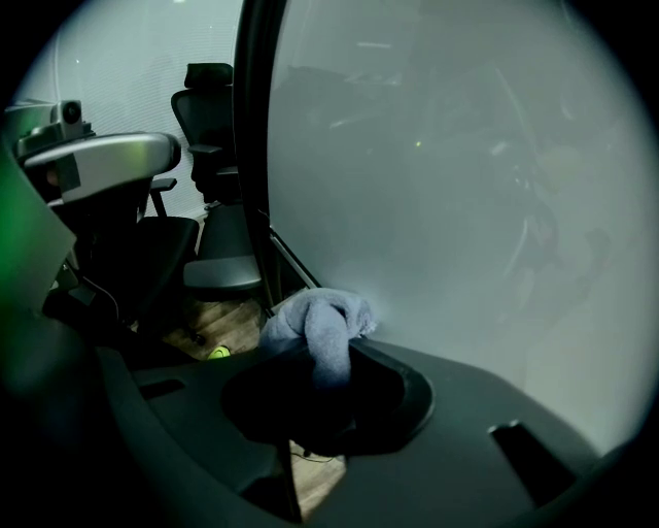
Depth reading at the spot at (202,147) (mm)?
about 515 millimetres
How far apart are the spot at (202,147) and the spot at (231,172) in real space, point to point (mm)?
about 212 millimetres
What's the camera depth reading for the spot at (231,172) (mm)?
about 593 millimetres
